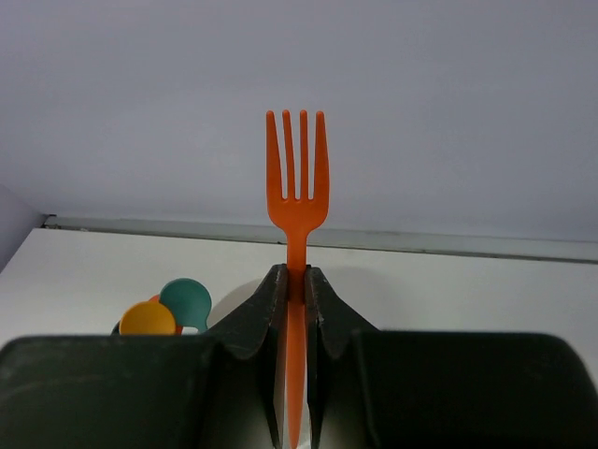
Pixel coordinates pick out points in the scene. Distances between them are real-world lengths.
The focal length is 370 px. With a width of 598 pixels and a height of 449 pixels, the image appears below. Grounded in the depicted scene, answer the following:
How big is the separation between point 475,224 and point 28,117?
1.825ft

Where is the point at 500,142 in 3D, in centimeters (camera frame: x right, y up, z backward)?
(17.5, 6.8, -31.1)

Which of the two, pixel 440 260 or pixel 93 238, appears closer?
pixel 440 260

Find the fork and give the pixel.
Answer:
(296,201)

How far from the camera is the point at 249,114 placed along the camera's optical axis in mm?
360

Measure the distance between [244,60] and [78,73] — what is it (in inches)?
7.45

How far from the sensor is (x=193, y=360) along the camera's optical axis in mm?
39

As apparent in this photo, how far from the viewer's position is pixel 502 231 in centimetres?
40.6

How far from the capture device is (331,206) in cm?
45.2

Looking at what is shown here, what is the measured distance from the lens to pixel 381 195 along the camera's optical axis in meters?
0.412

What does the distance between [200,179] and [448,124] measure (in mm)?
303

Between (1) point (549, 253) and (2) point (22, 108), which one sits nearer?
(1) point (549, 253)

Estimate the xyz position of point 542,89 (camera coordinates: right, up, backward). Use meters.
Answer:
(0.179, 0.097, -0.264)

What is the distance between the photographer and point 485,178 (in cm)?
35.0

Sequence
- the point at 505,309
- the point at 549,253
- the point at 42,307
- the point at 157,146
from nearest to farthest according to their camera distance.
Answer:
the point at 505,309
the point at 549,253
the point at 157,146
the point at 42,307

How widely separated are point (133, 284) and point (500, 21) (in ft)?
1.688

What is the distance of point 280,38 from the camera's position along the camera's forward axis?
0.930 feet

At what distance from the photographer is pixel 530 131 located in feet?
0.969
